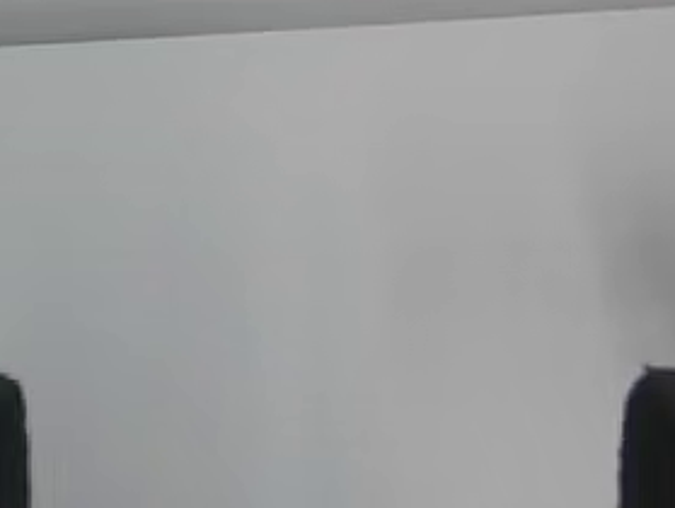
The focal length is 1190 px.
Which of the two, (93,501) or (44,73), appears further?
(44,73)

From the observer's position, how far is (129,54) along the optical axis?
0.488 metres

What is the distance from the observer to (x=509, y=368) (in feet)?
1.271

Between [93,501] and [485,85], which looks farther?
[485,85]

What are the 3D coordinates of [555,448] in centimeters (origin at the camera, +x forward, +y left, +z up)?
(37.0, -6.6, -5.8)

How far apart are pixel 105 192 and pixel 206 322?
0.074 metres

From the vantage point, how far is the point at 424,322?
40.0 centimetres

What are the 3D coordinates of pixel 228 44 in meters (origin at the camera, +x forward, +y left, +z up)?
(0.489, 0.045, 0.087)

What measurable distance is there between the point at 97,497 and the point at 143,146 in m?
0.146

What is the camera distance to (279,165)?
446mm

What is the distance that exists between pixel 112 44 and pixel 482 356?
21.3 centimetres

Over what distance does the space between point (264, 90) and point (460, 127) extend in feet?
0.262

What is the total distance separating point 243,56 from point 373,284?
129 mm

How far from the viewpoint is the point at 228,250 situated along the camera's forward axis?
1.386ft

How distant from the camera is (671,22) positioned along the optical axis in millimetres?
484

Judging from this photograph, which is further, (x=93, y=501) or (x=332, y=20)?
(x=332, y=20)

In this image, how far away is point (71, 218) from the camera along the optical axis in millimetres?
434

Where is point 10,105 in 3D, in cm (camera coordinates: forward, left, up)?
(47.4, 13.2, 6.0)

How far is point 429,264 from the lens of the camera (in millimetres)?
414

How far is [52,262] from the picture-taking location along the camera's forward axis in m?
0.422

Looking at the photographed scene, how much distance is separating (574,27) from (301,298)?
172mm
